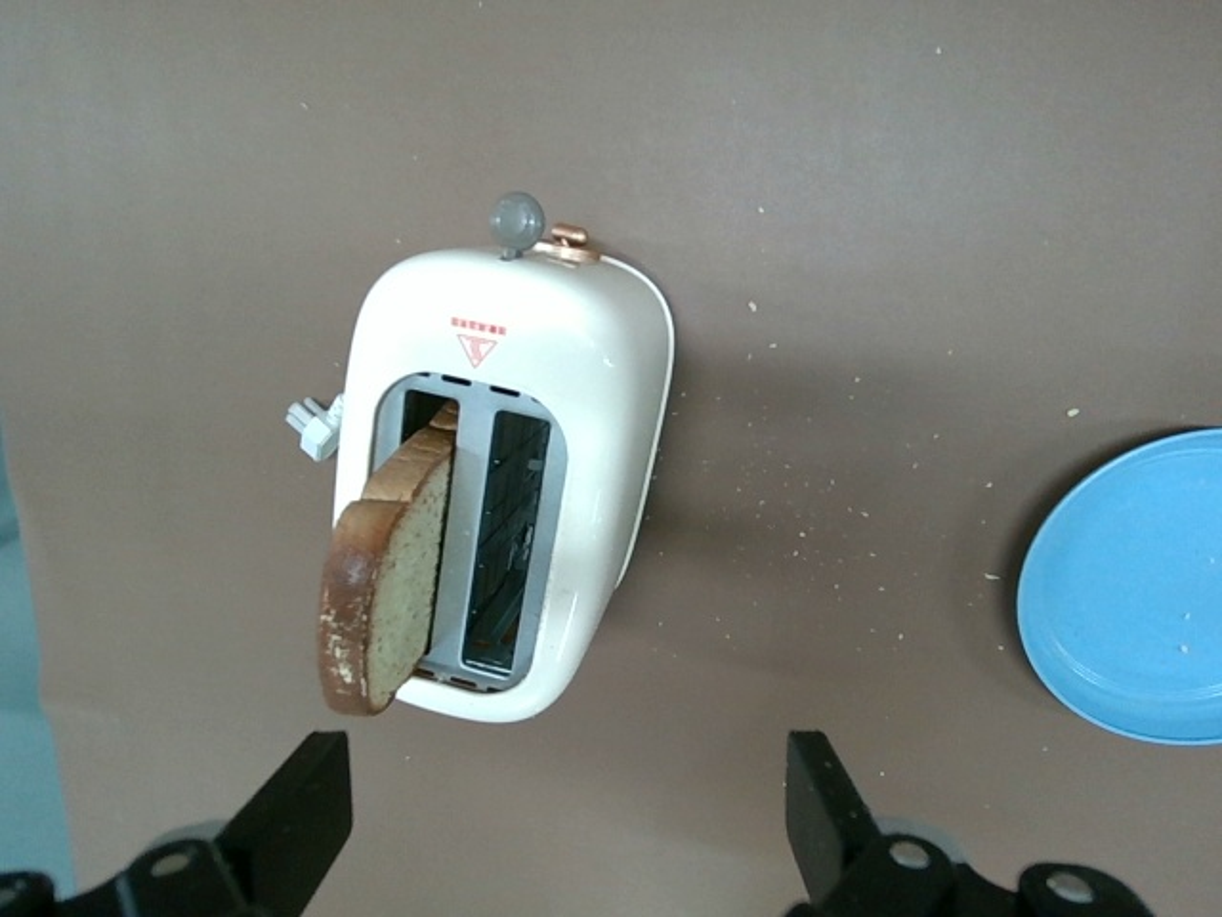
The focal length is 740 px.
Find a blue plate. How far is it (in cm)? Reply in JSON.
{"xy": [1121, 568], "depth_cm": 44.4}
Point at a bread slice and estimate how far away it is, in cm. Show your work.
Location: (384, 562)
Opposite edges: (362, 713), (396, 452)
Apparent size = √((396 − 362)² + (713 − 452)²) = 263 px
Real size ≈ 10.5 cm
Depth = focal length × real size / apparent size = 740 × 10.5 / 263 = 29.5 cm
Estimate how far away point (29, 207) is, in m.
0.506
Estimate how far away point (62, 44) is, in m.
0.471
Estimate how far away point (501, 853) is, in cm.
59.5
